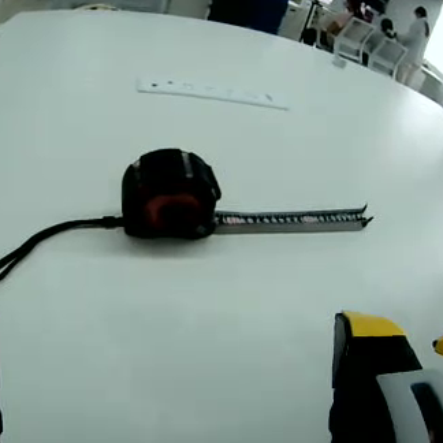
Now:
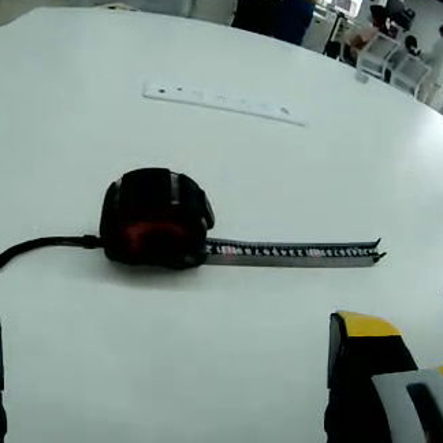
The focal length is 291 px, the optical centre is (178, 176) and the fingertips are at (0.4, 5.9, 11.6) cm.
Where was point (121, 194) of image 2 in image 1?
[141, 174]
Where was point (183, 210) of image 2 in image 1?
[196, 182]
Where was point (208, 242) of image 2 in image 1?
[215, 214]
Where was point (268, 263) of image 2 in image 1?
[268, 230]
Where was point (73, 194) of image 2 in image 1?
[82, 185]
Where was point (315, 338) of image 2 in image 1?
[310, 300]
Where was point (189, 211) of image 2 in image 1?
[201, 183]
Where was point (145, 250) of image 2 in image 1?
[164, 222]
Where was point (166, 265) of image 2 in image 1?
[181, 236]
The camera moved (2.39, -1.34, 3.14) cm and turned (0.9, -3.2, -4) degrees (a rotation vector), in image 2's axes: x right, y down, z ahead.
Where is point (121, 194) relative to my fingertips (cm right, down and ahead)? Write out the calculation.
In image 1: (141, 174)
Lens distortion: small
Corrected for the turn = (141, 174) rotated by (-0.9, 3.2, 4) degrees = (157, 177)
Disparity in x = 157 − 121 = 36 px
Pixels from centre = 157 − 178 = -21 px
Depth = (focal length × move right − pixels from centre × move ahead) ÷ disparity = (291 × 2.39 − (-21) × 3.14) ÷ 36 = (695.49 − (-65.94)) ÷ 36 = 761.43 ÷ 36 = 21.2 cm
Right of the camera = (x − centre x) × depth ÷ focal length = (121 − 178) × 21.2 ÷ 291 = -4.2 cm
Down from the camera = (y − centre y) × depth ÷ focal length = (194 − 176) × 21.2 ÷ 291 = 1.3 cm
Offset = (right, down, depth) − fingertips = (-4.2, 1.3, 21.2) − (0.4, 5.9, 11.6) = (-4.6, -4.6, 9.6) cm
Between the fingers? no
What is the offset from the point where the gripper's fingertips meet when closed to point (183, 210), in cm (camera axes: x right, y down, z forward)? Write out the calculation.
In image 1: (196, 182)
Lens distortion: small
Corrected for the turn = (196, 182) rotated by (-0.9, 3.2, 4) degrees = (212, 188)
Disparity in x = 212 − 183 = 29 px
Pixels from centre = 212 − 178 = 34 px
Depth = (focal length × move right − pixels from centre × move ahead) ÷ disparity = (291 × 2.39 − 34 × 3.14) ÷ 29 = (695.49 − 106.76) ÷ 29 = 588.73 ÷ 29 = 20.3 cm
Right of the camera = (x − centre x) × depth ÷ focal length = (183 − 178) × 20.3 ÷ 291 = 0.3 cm
Down from the camera = (y − centre y) × depth ÷ focal length = (210 − 176) × 20.3 ÷ 291 = 2.4 cm
Offset = (right, down, depth) − fingertips = (0.3, 2.4, 20.3) − (0.4, 5.9, 11.6) = (-0.1, -3.5, 8.7) cm
Between the fingers? no
